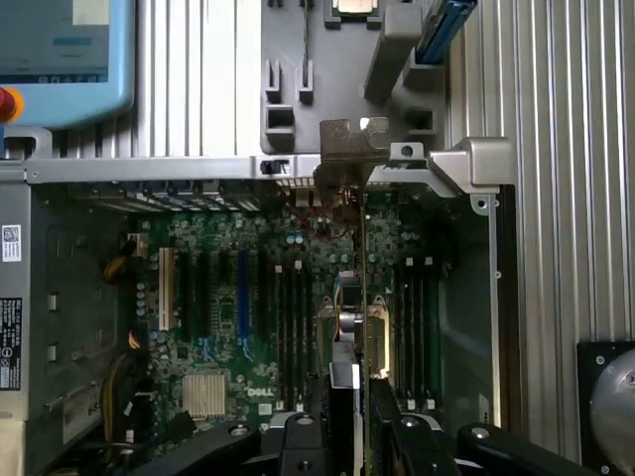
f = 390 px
Estimate, in the real 3D scene, the distance from the spot at pixel (191,175) to the white Dell logo at (260,392). (in inches)
9.9 inches
Let me know the depth of the white Dell logo at (260,392). (in inches)
16.2 inches
What depth does the camera see the spot at pixel (117,174) at, in inches?
10.6 inches
I'm wondering how far the spot at pixel (550,113) is from the spot at pixel (596,166). (in inches)
3.2 inches
How far apart are the spot at pixel (117,174) and the spot at pixel (531,55) in real space, point to point, in inches?
18.2 inches
